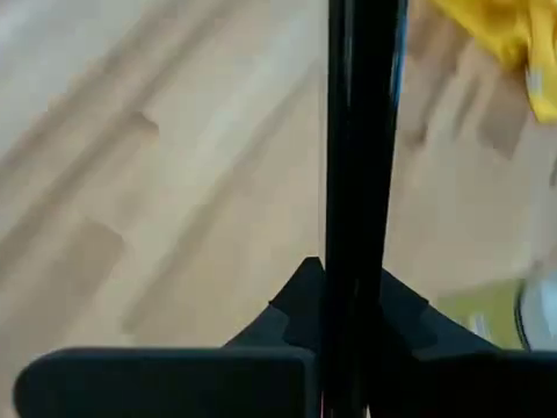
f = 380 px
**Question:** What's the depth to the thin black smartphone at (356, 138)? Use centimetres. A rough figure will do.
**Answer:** approximately 6 centimeters

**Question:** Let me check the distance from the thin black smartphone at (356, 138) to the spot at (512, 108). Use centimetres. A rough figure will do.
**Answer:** approximately 48 centimeters

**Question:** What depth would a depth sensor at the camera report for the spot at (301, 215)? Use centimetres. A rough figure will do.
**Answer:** approximately 34 centimeters

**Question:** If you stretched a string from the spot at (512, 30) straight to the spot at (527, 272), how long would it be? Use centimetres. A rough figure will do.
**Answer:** approximately 29 centimeters

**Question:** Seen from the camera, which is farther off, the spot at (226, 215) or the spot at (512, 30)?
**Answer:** the spot at (512, 30)

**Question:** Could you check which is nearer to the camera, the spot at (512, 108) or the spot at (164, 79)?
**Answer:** the spot at (164, 79)

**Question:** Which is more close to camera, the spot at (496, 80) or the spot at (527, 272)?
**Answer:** the spot at (527, 272)

